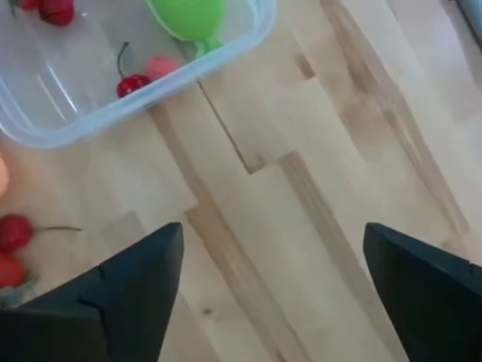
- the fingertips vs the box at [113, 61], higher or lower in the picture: lower
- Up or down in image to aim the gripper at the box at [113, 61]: up
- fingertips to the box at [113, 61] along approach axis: 16.6 cm
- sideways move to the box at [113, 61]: 11.5 cm to the left
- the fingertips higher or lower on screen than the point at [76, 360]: higher
